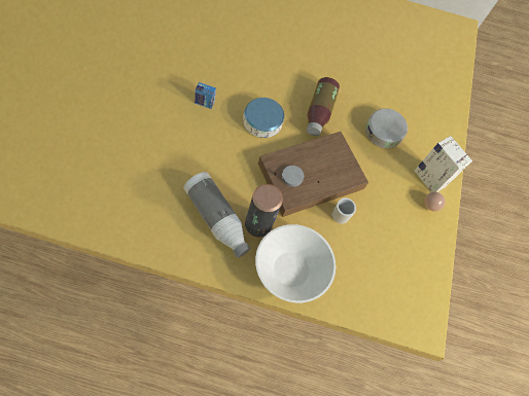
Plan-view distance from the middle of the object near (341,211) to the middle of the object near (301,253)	6.2 inches
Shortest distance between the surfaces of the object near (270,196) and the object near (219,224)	0.4 inches
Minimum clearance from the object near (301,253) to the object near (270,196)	0.3 inches
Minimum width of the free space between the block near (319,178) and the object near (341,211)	0.7 inches
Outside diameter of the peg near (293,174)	1.7 inches
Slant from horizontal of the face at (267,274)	50 degrees
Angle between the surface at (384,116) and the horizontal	0 degrees
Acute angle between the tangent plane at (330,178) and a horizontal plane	0 degrees
